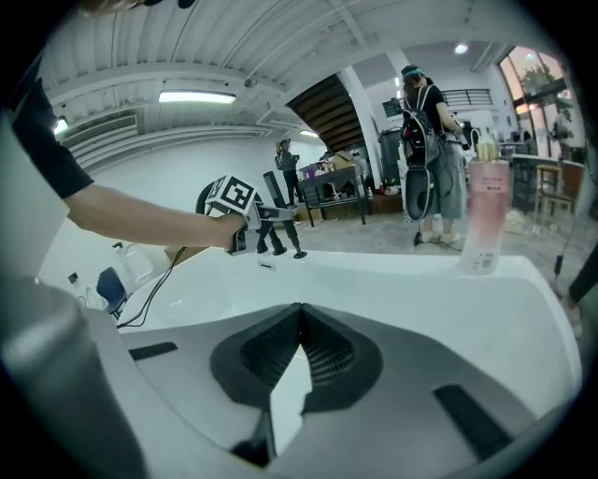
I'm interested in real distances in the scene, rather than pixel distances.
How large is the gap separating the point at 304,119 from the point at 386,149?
2.171 m

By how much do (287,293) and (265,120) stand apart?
3804 millimetres

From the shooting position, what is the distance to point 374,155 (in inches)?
78.13

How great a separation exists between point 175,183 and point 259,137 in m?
2.466

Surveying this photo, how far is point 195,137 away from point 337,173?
2.846 m

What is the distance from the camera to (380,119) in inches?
89.12

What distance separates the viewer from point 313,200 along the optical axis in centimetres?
285.4

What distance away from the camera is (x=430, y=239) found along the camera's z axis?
1.061 meters

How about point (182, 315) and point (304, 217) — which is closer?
point (182, 315)

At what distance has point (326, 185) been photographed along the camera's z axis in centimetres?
270.7

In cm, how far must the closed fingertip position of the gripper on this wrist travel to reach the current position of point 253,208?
22.3

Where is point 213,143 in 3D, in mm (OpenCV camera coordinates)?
(-1939, -2079, 2444)

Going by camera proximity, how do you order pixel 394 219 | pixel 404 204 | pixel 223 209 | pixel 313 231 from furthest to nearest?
pixel 313 231 > pixel 394 219 > pixel 404 204 > pixel 223 209

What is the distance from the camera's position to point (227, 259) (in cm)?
75.2

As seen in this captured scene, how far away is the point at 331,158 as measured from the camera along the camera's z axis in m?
2.931

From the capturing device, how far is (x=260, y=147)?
132.74 inches

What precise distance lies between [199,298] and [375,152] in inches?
116.17

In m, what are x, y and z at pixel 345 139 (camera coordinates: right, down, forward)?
(1.205, -2.725, 3.339)

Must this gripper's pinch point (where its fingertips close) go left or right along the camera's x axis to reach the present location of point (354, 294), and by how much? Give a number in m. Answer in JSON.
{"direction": "right", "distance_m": 0.135}

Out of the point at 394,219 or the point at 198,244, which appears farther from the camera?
the point at 394,219

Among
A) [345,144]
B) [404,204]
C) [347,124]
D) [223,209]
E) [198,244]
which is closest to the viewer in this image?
[198,244]

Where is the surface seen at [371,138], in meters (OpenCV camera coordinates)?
(1.172, -1.670, 1.932)

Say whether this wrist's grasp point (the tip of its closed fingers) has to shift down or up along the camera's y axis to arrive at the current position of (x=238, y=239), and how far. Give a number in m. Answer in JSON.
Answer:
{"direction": "up", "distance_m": 0.051}

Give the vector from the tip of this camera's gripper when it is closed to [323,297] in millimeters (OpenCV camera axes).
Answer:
(70, 117, 272)

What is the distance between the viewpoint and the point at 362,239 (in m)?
1.585

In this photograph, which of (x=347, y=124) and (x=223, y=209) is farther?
(x=347, y=124)

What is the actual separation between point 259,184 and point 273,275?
344.1cm
